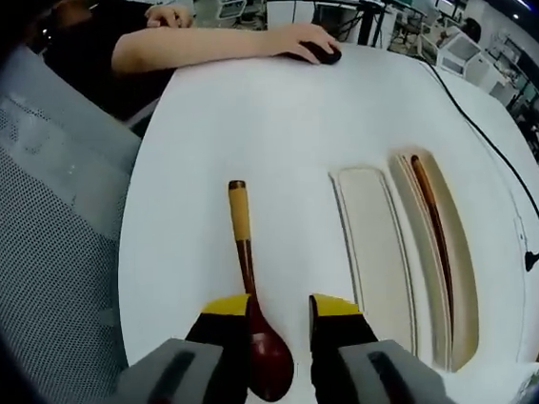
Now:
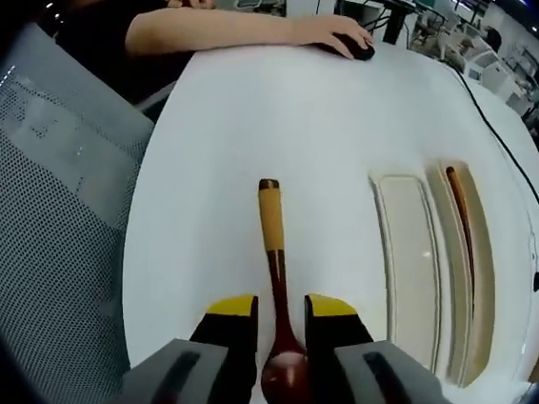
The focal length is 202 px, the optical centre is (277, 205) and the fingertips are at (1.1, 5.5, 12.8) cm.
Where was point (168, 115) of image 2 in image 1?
[153, 130]
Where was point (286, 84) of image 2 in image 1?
[255, 94]
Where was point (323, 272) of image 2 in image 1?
[288, 260]
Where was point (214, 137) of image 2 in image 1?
[193, 148]
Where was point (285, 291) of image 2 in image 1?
[252, 276]
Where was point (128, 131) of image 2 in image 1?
[117, 146]
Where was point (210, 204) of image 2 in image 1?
[190, 207]
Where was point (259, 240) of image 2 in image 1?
[231, 234]
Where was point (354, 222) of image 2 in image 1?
[315, 214]
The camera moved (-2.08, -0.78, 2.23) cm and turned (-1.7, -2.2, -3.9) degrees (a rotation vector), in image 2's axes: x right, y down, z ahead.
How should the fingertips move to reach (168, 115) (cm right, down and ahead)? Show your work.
Match in image 1: (153, 130)
Lens distortion: too large to triangulate
Depth ≈ 19.7 cm
Right of the camera ≈ -13.1 cm
Down from the camera ≈ -10.7 cm
Offset = (right, down, depth) - fingertips = (-13.1, -10.7, 19.7) - (1.1, 5.5, 12.8) = (-14.2, -16.2, 6.9) cm
Between the fingers? no
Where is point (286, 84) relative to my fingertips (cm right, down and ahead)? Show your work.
Match in image 1: (255, 94)
Lens distortion: too large to triangulate
Depth ≈ 20.8 cm
Right of the camera ≈ 1.0 cm
Down from the camera ≈ -14.4 cm
Offset = (right, down, depth) - fingertips = (1.0, -14.4, 20.8) - (1.1, 5.5, 12.8) = (-0.1, -19.9, 8.0) cm
Between the fingers? no
